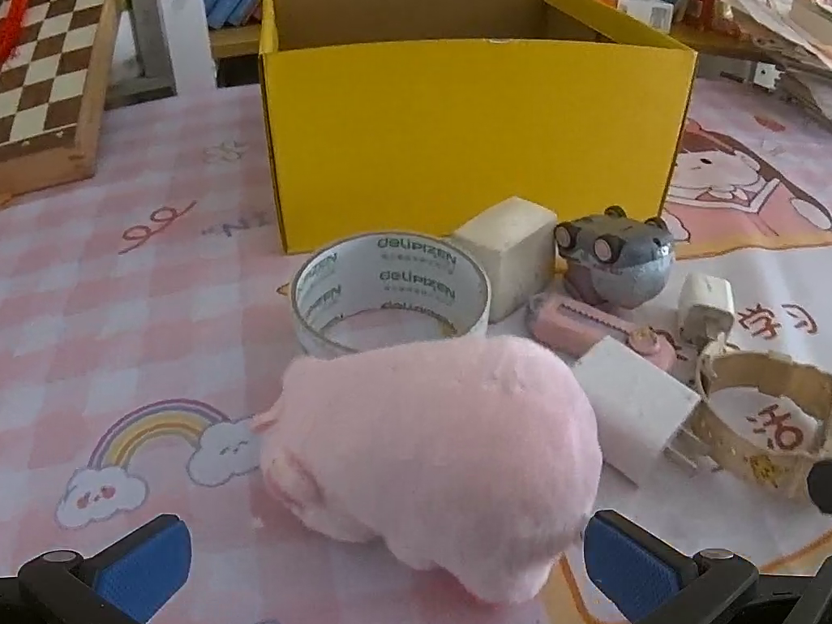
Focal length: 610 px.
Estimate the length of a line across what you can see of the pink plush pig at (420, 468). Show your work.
True size: about 7.1 cm
Edges: (386, 548), (477, 334)
Size in pixels = sqrt((477 - 386)^2 + (548 - 334)^2) = 233 px
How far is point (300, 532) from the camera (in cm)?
21.6
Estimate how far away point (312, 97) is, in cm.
26.7
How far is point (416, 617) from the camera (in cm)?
19.3
